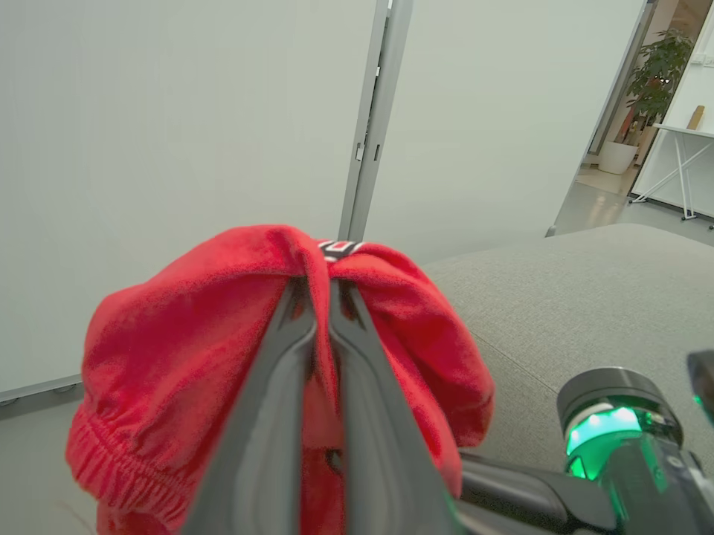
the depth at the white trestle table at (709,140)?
Approximately 3.397 m
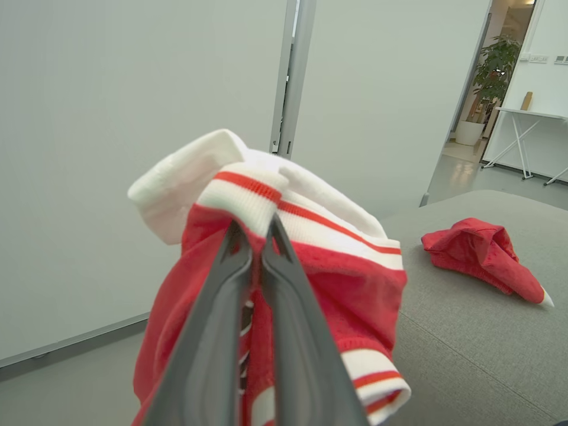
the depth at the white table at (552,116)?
Approximately 3.395 m
